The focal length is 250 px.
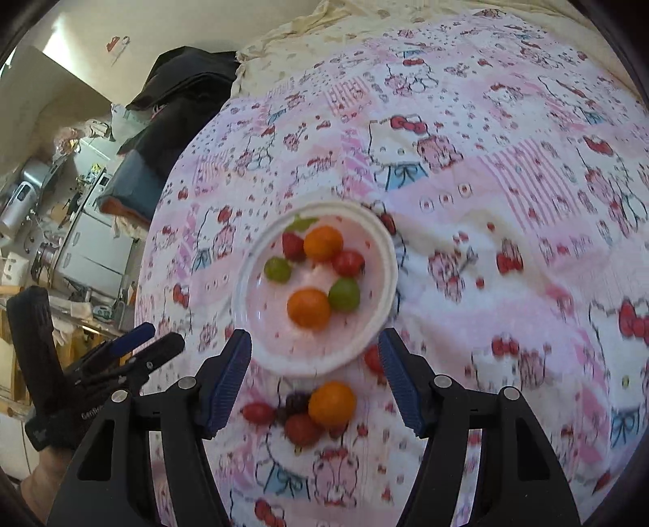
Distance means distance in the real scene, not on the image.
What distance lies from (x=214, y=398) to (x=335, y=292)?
176 mm

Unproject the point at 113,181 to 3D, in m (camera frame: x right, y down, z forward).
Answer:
(-0.494, -0.218, 0.437)

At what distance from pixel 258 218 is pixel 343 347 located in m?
0.225

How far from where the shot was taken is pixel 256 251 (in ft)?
1.048

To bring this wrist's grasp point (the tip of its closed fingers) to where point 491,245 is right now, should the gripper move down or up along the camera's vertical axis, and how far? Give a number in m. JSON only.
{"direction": "up", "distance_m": 0.058}

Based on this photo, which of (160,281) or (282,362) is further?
(160,281)

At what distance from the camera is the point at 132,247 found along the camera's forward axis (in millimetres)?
2229

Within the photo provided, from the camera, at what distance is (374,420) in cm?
18.4

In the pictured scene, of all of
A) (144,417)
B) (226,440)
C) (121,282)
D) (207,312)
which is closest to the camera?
(144,417)

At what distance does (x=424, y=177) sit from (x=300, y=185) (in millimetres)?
170

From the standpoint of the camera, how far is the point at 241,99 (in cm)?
64.9

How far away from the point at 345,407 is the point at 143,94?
1392 mm

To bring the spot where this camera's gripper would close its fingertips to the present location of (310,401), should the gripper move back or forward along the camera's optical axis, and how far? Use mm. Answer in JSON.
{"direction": "forward", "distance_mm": 71}

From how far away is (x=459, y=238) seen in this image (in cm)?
19.9

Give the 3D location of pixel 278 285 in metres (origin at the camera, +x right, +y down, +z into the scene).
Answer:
(-0.045, 0.019, 0.305)

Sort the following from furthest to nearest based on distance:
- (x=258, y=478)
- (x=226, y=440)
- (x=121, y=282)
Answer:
(x=121, y=282) → (x=226, y=440) → (x=258, y=478)

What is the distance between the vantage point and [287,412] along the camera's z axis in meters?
0.217

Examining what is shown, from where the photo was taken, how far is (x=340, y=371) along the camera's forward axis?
221mm

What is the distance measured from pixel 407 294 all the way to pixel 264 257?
0.185 metres

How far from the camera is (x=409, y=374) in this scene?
7.9cm

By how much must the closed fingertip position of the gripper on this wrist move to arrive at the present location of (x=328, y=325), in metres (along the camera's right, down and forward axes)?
(0.013, 0.021, 0.124)

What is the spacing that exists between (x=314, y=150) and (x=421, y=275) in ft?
0.851

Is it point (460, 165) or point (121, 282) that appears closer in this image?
point (460, 165)

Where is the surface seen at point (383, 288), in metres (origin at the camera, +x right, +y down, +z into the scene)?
(0.063, 0.018, 0.221)

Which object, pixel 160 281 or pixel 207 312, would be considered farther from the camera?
pixel 160 281

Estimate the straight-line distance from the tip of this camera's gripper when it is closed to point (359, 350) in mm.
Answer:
87

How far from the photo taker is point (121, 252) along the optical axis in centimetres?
208.8
